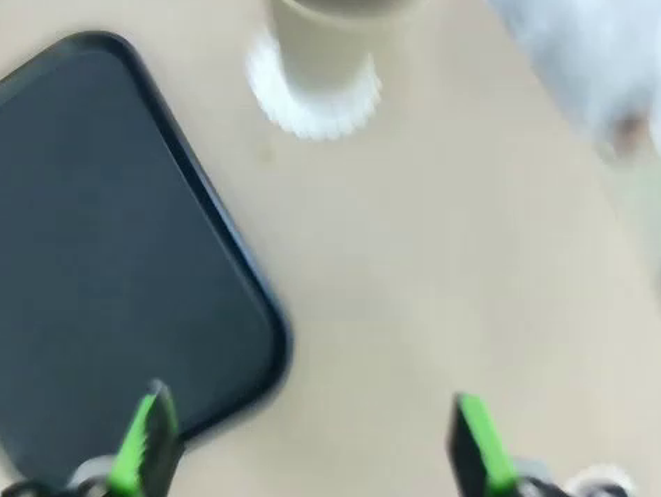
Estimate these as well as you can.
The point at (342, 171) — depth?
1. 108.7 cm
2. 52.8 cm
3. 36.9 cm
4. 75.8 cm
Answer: 3. 36.9 cm
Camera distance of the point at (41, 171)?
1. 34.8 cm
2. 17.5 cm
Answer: 1. 34.8 cm
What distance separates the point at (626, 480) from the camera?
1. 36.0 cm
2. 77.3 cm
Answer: 1. 36.0 cm
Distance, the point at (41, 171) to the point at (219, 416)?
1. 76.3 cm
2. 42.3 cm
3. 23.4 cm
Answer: 3. 23.4 cm
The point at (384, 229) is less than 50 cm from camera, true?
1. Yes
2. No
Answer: 1. Yes
